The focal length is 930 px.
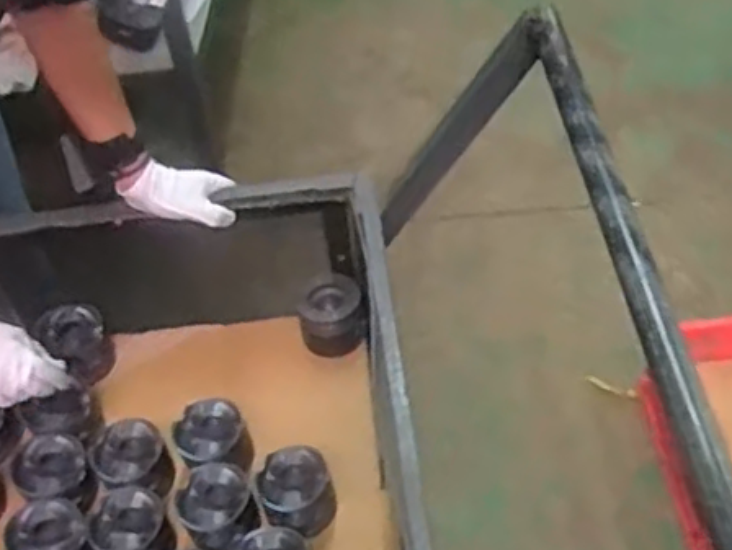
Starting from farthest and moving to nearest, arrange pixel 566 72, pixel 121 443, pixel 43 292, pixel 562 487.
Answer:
pixel 562 487 > pixel 43 292 > pixel 121 443 > pixel 566 72

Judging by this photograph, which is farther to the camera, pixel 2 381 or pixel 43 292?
pixel 43 292

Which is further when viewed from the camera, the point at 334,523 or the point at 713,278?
the point at 713,278

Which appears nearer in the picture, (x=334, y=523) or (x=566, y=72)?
(x=566, y=72)

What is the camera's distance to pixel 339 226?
119.9cm

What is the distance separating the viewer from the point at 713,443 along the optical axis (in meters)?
0.647

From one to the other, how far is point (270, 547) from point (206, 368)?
0.308 meters

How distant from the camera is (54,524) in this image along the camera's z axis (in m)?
1.074

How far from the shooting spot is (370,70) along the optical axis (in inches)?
98.07

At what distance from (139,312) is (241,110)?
39.50 inches

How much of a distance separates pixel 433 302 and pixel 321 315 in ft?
2.293

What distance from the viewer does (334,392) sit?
118.7cm

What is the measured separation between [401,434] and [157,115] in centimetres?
106.9

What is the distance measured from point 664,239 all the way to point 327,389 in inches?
34.19

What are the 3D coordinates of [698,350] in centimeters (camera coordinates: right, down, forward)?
(54.8, 12.5, 151.7)

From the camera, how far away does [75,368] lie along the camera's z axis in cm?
121.6

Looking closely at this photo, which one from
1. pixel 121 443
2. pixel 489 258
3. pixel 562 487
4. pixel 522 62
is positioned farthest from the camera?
pixel 489 258

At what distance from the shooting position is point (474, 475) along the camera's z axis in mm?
1443

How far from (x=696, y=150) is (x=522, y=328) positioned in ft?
1.802

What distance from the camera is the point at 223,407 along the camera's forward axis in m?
1.140

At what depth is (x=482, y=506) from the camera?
1429mm

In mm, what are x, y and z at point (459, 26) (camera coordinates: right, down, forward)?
(251, -657, 2546)

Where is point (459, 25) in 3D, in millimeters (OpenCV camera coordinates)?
(251, -661, 2547)
